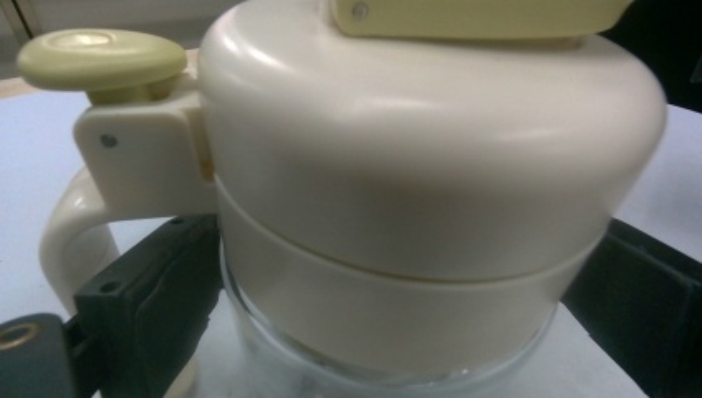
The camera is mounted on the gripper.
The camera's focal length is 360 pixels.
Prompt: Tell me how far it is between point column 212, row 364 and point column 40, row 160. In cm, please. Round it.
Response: 18 centimeters

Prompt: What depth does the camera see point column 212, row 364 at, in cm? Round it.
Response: 13 centimeters

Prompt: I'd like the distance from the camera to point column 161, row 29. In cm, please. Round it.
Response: 132 centimeters

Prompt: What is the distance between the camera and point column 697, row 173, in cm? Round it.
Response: 26 centimeters

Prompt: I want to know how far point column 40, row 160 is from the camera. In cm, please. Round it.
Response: 21 centimeters

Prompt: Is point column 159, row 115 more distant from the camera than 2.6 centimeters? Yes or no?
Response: yes

